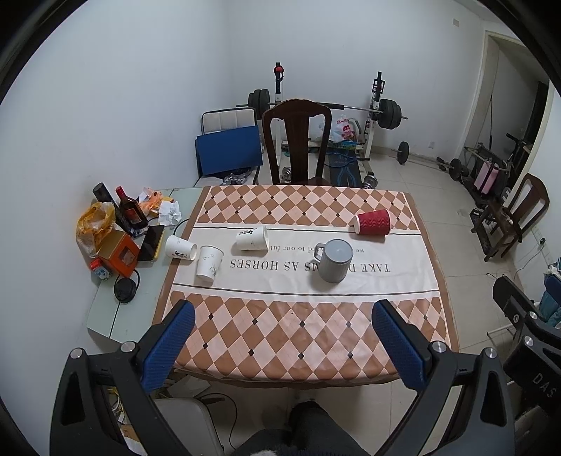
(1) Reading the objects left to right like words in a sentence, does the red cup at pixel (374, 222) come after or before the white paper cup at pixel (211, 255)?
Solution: after
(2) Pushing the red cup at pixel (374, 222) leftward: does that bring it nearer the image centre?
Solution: yes
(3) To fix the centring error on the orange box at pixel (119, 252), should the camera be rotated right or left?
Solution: left
